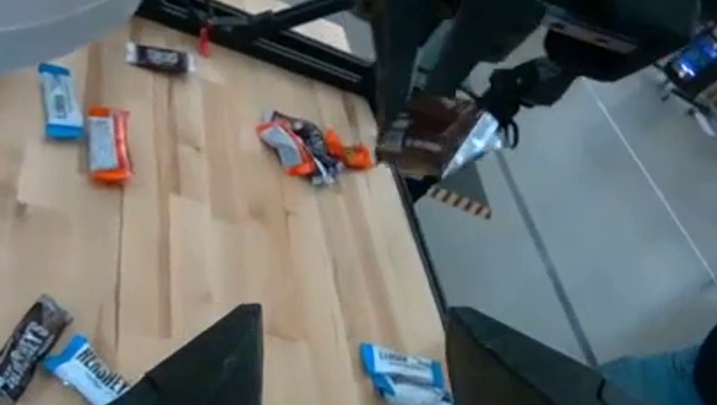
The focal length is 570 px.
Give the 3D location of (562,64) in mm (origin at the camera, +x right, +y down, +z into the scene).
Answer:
(97, -66, 287)

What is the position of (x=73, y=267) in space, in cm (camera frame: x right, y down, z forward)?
(-22.9, 5.2, 43.7)

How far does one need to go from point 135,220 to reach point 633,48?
0.408 meters

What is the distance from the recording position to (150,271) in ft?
1.563

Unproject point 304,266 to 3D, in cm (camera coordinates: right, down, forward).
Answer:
(-5.7, 6.6, 58.8)

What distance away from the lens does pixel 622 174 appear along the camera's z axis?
3969mm

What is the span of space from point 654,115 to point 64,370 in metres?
5.651

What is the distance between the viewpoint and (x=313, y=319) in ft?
1.806

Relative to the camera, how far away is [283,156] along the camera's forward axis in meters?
0.669

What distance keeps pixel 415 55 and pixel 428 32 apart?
0.021 m

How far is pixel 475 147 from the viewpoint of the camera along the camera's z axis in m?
0.204

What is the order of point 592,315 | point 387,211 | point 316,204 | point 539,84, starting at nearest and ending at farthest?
point 316,204 → point 387,211 → point 539,84 → point 592,315

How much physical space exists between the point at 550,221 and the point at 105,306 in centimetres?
278.5

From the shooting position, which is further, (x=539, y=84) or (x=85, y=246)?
(x=539, y=84)

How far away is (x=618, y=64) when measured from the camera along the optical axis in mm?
280

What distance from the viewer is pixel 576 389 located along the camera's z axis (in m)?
0.074

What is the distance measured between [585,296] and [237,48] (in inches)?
93.26

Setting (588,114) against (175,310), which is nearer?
(175,310)

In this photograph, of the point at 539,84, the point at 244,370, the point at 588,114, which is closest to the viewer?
the point at 244,370

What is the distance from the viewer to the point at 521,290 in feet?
7.991

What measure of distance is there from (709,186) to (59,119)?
532.3 centimetres

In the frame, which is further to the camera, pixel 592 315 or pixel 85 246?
pixel 592 315

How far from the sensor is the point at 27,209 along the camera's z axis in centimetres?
44.6
